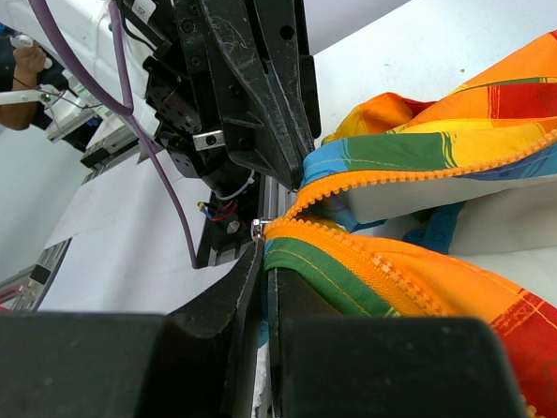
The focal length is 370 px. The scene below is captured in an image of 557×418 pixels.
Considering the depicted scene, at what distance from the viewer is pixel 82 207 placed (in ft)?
2.86

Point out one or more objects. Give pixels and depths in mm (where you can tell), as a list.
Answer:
- slider [258, 227]
- green hem [321, 271]: 114 mm

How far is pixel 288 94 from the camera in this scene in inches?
6.86

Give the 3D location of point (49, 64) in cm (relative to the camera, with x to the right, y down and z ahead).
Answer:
(-72.8, -46.0, 116.5)

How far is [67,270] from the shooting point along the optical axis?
68.9 centimetres

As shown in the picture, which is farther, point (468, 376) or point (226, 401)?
point (226, 401)

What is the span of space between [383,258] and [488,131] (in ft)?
0.25

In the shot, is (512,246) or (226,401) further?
(512,246)

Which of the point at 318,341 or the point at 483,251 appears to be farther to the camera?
the point at 483,251

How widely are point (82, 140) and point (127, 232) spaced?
0.81m

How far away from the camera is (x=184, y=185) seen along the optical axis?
2.089ft

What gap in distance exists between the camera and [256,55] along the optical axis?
181 mm

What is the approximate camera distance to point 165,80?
0.32 metres

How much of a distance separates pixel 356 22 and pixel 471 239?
1.679 ft

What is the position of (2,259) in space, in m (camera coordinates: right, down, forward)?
(-1.233, 0.224, 1.637)

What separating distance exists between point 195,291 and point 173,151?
0.17 meters

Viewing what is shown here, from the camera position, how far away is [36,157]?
6.042ft

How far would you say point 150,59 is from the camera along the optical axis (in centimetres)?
31.5
